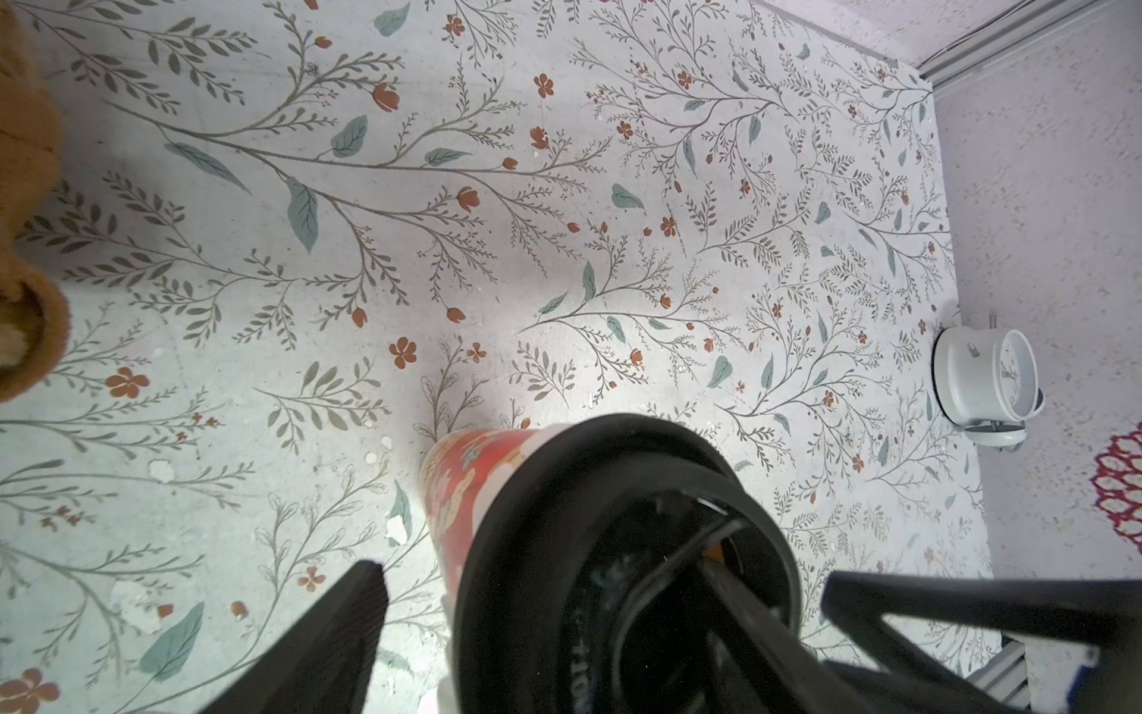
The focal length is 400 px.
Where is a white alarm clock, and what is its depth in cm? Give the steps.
Pixel: (990, 384)
Opposite edges: (987, 329), (987, 445)
Apparent span = 445 - 329 = 116 px
Actual span ≈ 12.6 cm
Distance from the camera = focal length * actual span / apparent span = 400 * 12.6 / 116 = 43.4 cm
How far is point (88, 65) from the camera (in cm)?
18.0
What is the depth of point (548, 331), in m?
0.259
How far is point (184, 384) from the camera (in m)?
0.189
